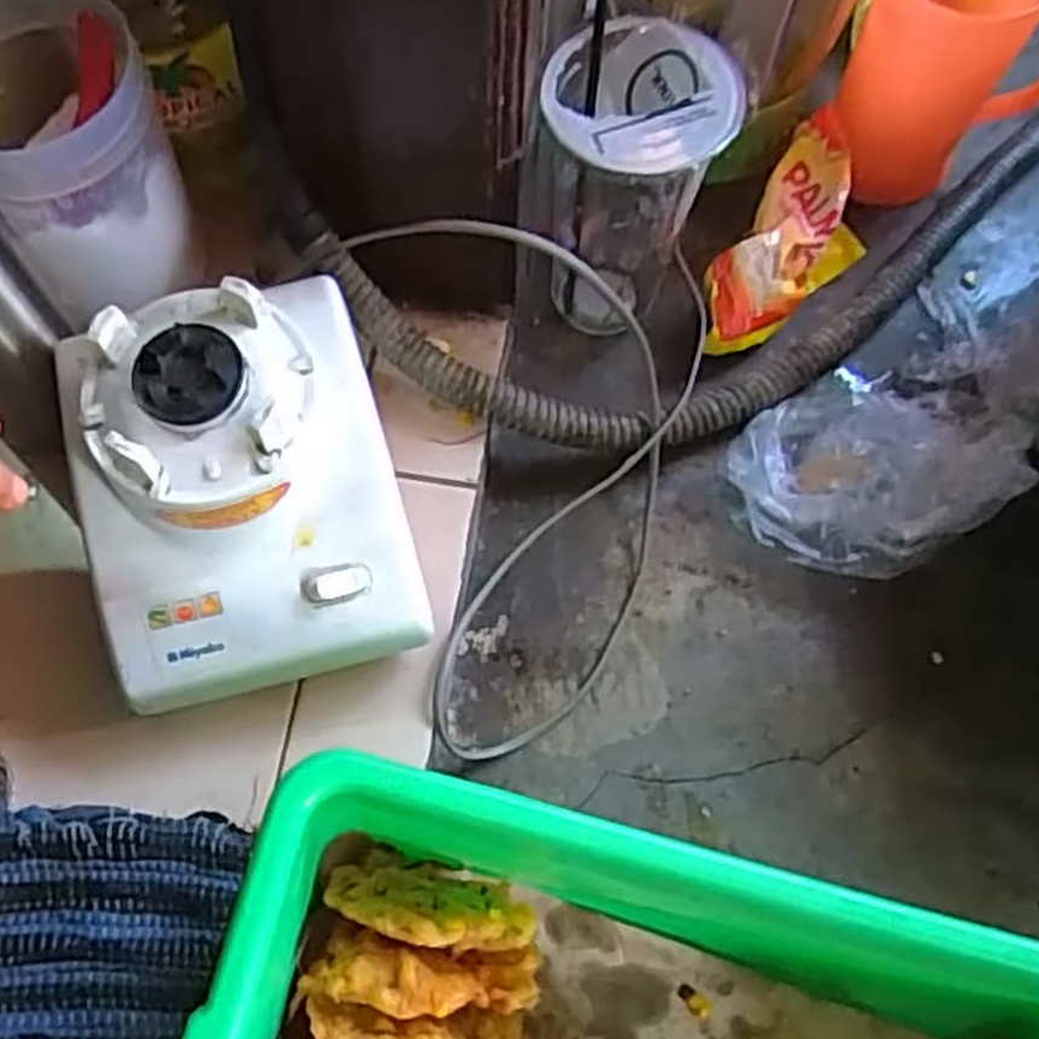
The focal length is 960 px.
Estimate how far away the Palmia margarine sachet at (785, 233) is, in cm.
54.1
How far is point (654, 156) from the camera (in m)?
0.47
